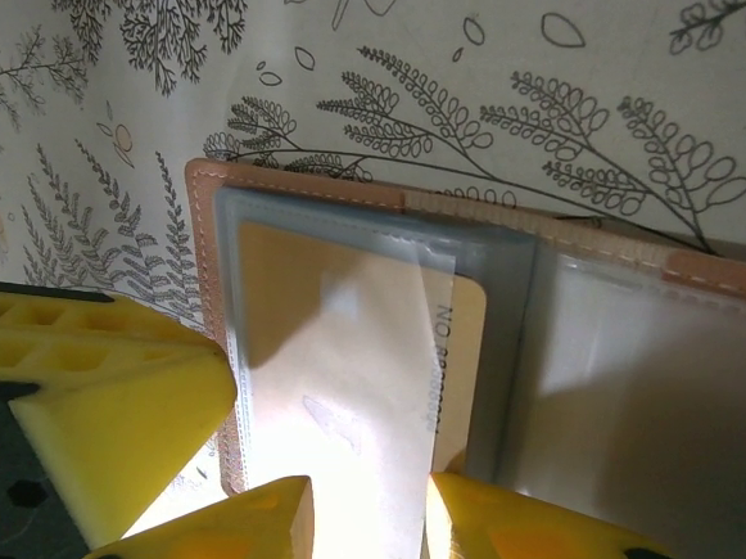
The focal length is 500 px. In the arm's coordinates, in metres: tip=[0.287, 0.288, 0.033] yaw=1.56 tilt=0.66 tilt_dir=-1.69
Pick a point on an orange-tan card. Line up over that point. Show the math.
Orange-tan card: pixel (459, 372)
Where the gripper would land: (392, 477)
Gap right in the picture ≈ 0.013 m
Gap up in the picture ≈ 0.027 m
Picture right, in the arm's axes = (cos(yaw), sin(yaw)) = (cos(1.56), sin(1.56)) = (0.011, 1.000)
Picture up, in the arm's axes = (-sin(yaw), cos(yaw)) = (-1.000, 0.011)
Move = gap right · picture right + gap up · picture up = 0.013 · (0.011, 1.000) + 0.027 · (-1.000, 0.011) = (-0.027, 0.013) m
Goal = tip + move = (0.287, 0.288) + (-0.027, 0.013) = (0.260, 0.301) m
Length of the move = √((-0.027)² + 0.013²) = 0.030 m
Lined up to begin with (within 0.02 m)? 0.030 ≥ 0.02, so no
